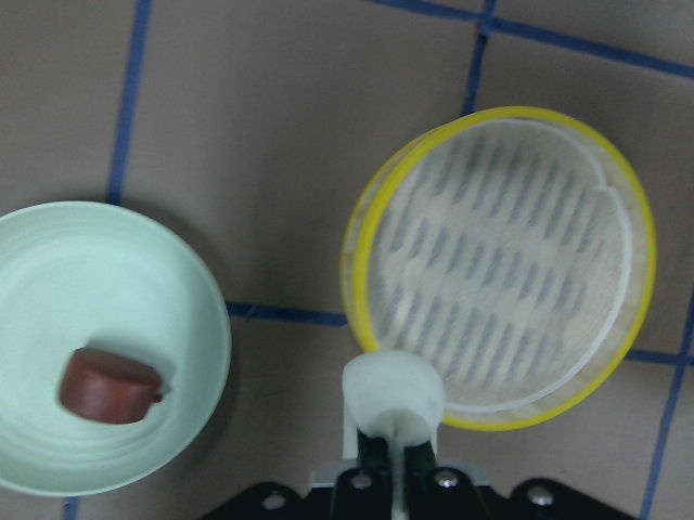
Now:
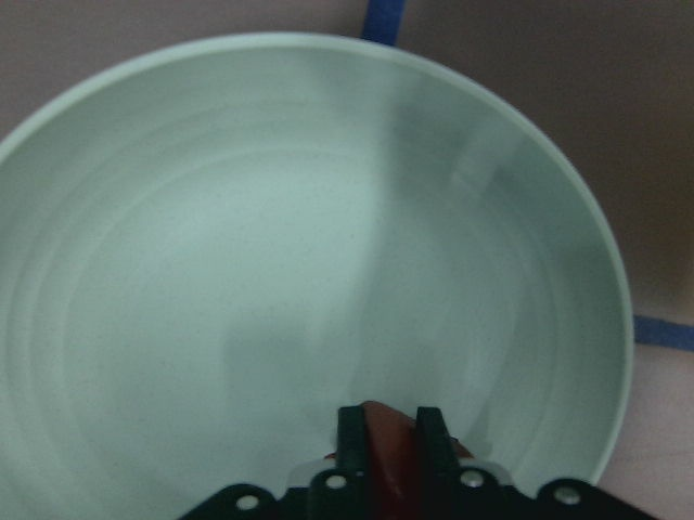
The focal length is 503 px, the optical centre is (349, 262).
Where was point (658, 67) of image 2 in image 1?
out of view
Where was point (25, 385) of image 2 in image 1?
out of view
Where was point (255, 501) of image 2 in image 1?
on the gripper
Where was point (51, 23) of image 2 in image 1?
out of view
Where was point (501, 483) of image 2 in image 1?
on the gripper
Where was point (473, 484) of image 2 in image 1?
on the gripper
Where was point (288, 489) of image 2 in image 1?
on the gripper
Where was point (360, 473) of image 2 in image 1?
on the gripper
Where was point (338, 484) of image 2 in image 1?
on the gripper
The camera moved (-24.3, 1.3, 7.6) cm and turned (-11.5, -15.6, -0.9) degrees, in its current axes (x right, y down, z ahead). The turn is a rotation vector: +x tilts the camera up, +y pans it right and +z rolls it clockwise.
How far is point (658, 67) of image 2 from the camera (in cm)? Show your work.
Same point in image 1: out of view, so can't triangulate
Depth: about 16.4 cm
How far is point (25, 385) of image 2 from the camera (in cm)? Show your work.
Same point in image 1: out of view, so can't triangulate
Depth: about 15.5 cm
